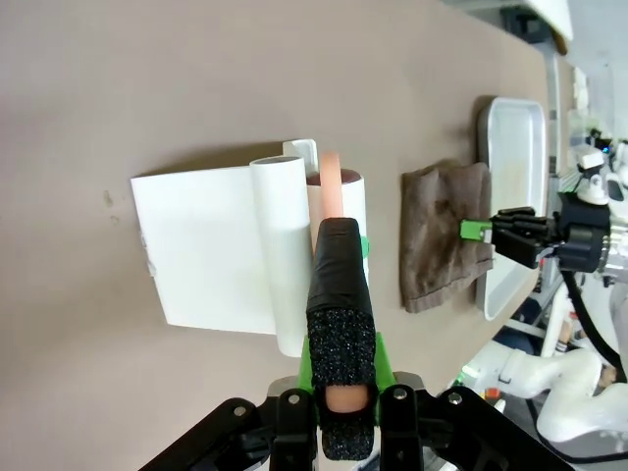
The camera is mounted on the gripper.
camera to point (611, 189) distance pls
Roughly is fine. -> Around 31 centimeters
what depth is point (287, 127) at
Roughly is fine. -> Around 26 centimeters
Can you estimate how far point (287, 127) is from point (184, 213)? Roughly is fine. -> Around 11 centimeters
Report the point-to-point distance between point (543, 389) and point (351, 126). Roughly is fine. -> Around 78 centimeters
